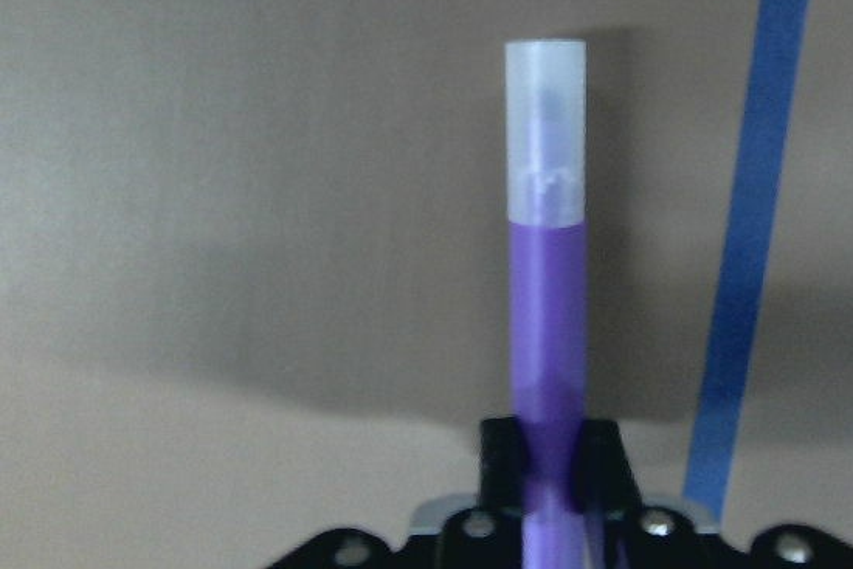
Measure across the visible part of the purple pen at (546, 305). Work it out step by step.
True size ~ 1.5 cm
Endpoints: (511, 305), (585, 305)
Apparent size = 585 - 511 = 74 px
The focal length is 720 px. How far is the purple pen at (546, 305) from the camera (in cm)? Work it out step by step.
Depth = focal length * true size / apparent size = 720 * 1.5 / 74 = 14.6 cm
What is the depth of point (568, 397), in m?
0.150
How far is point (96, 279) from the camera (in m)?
0.162
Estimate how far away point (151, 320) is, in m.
0.164
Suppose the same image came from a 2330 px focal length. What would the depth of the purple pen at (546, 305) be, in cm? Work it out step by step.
Depth = focal length * true size / apparent size = 2330 * 1.5 / 74 = 47.2 cm
